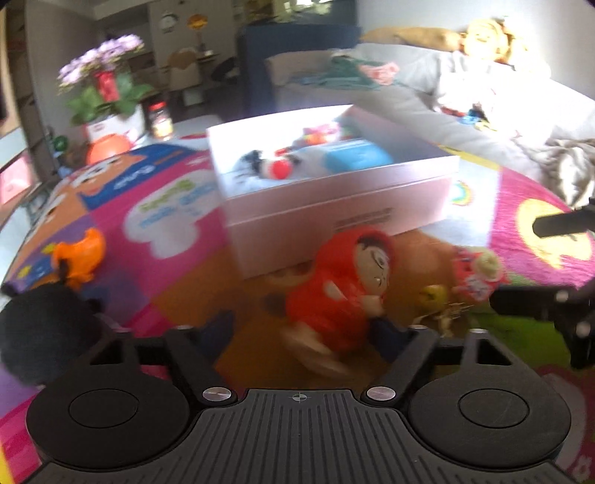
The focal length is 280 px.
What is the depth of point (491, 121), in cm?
72.4
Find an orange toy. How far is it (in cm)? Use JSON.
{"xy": [112, 145], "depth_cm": 65.0}
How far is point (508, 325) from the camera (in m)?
0.150
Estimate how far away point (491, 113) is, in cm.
71.6
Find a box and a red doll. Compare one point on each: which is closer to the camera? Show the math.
Box: at (277, 227), depth ≈ 18.3 cm
Red doll: at (331, 309), depth ≈ 13.0 cm
Compare the depths: 13.0 < 18.3
Closer to the camera: red doll
